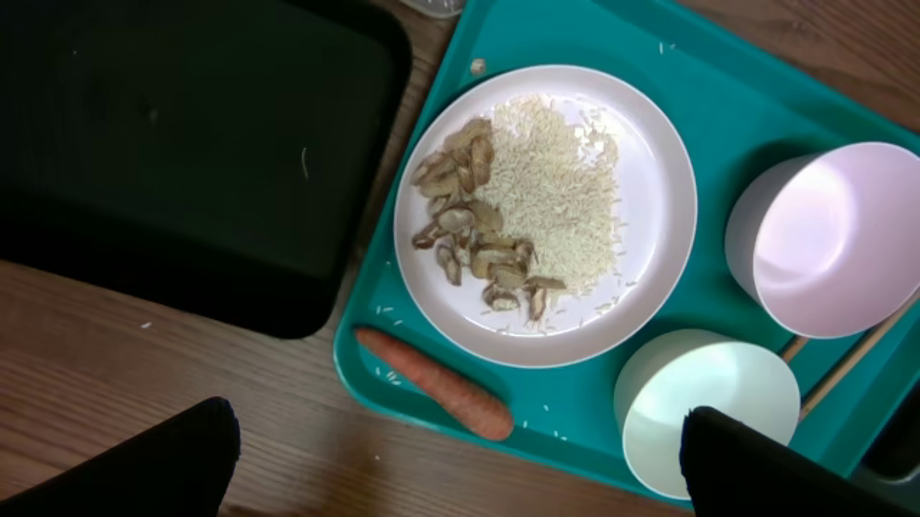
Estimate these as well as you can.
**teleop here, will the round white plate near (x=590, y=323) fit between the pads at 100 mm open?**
No.

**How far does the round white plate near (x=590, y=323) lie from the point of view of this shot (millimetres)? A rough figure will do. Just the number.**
321

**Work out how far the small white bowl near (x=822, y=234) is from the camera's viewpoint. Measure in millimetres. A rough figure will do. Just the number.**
319

